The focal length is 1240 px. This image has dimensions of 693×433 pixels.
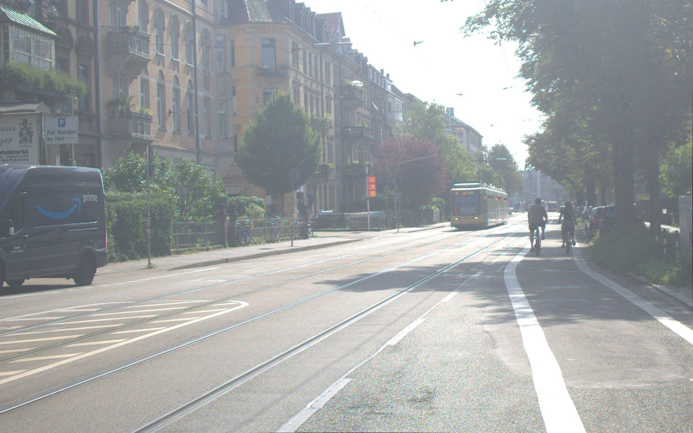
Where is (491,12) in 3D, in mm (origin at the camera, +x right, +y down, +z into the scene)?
(4882, -6594, 41124)

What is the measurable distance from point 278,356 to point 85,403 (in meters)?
3.16

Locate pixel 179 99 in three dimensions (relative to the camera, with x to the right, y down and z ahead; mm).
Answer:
(-8497, -5789, 63883)

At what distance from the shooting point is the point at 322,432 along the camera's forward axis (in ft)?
27.2

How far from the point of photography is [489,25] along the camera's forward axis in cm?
4115

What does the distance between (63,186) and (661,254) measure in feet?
42.2

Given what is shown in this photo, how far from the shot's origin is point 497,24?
40.6 m

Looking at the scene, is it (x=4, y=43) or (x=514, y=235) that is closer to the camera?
(x=514, y=235)

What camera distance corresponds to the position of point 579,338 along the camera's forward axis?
44.2 ft

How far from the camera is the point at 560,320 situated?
1526cm

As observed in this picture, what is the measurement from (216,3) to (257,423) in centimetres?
6378

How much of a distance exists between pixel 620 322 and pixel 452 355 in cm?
379

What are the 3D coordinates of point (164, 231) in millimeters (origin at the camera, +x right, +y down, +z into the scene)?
(-6169, 659, 42524)

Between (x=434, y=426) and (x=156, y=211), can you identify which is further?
(x=156, y=211)

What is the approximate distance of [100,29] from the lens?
5346cm

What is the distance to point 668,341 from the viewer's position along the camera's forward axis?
13.4 meters

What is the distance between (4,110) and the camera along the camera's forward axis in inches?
1375

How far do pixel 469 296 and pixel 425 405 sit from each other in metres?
11.0

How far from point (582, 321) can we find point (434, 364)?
4.10 meters

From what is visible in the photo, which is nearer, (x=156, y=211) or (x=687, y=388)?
(x=687, y=388)

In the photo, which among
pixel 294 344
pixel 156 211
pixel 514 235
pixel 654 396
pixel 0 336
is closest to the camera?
pixel 654 396

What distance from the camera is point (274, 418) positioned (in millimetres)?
8819

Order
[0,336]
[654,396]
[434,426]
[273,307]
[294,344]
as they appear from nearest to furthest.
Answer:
1. [434,426]
2. [654,396]
3. [294,344]
4. [0,336]
5. [273,307]
